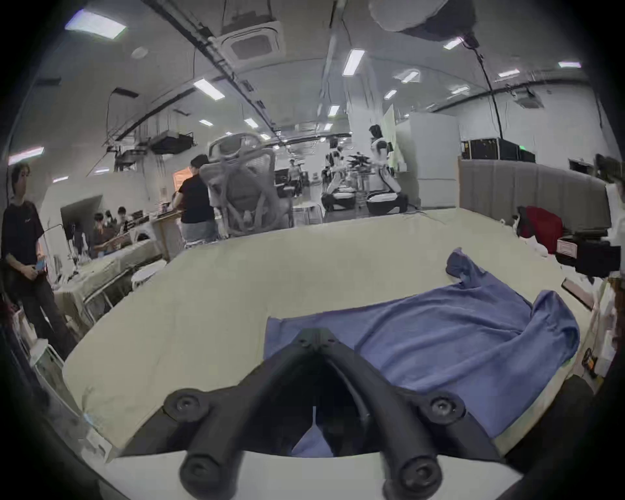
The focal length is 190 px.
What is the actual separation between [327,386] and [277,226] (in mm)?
1327

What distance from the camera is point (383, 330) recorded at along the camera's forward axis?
30.0 cm

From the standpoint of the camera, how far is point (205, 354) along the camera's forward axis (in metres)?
0.297

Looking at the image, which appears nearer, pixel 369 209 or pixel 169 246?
pixel 169 246

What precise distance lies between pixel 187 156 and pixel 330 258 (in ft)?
24.385

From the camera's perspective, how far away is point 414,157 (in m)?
2.622

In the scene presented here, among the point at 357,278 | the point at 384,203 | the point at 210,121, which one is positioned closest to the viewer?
the point at 357,278

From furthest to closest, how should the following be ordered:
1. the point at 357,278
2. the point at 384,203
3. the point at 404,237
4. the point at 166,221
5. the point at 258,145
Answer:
the point at 384,203 → the point at 166,221 → the point at 258,145 → the point at 404,237 → the point at 357,278

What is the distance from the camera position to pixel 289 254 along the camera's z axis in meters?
0.732

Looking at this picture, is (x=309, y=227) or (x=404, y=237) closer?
(x=404, y=237)

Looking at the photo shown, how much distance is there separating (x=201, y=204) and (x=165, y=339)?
1321 mm

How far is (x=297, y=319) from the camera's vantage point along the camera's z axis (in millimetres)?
367

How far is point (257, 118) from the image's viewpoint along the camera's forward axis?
565.8 cm

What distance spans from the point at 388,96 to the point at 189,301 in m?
8.055

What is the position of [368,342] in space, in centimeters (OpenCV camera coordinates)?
(9.5, 15.8, 28.4)

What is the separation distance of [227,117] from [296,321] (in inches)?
309.00

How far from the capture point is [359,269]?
53.8 cm

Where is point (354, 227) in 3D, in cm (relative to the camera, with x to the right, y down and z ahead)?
(21.5, -11.8, 93.1)

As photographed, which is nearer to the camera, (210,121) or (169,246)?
(169,246)

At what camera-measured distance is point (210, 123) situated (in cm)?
537.3

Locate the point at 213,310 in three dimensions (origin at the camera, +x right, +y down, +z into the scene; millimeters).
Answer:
(-270, 162, 443)

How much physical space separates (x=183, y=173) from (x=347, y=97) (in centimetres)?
629.5

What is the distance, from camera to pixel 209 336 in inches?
13.72
